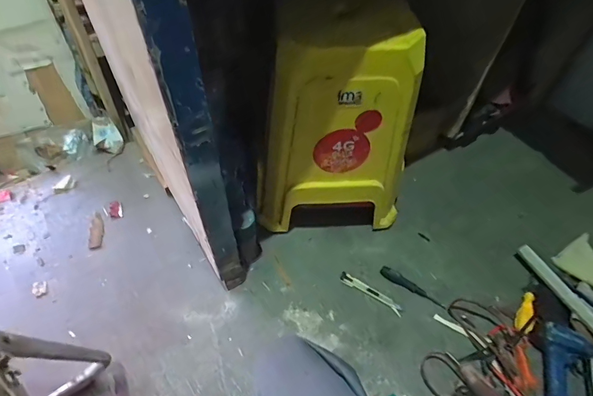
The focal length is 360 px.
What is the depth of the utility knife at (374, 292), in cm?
83.5
